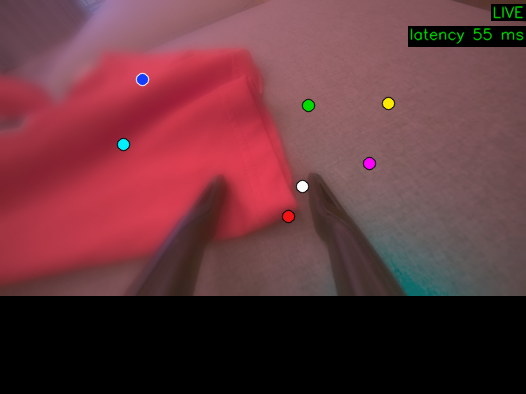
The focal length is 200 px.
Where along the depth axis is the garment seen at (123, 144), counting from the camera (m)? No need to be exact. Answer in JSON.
{"estimate_m": 0.14}
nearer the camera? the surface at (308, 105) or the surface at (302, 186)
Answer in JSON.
{"estimate": "surface at (302, 186)"}
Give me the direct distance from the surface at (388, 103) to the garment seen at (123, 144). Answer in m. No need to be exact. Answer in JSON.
{"estimate_m": 0.17}
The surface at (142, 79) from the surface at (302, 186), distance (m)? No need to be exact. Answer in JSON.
{"estimate_m": 0.13}
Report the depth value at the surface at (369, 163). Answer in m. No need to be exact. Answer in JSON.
{"estimate_m": 0.10}
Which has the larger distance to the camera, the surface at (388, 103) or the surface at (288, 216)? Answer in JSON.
{"estimate": "surface at (388, 103)"}
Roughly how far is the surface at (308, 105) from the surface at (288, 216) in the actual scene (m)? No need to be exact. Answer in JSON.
{"estimate_m": 0.07}
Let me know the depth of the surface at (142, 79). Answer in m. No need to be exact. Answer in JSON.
{"estimate_m": 0.14}
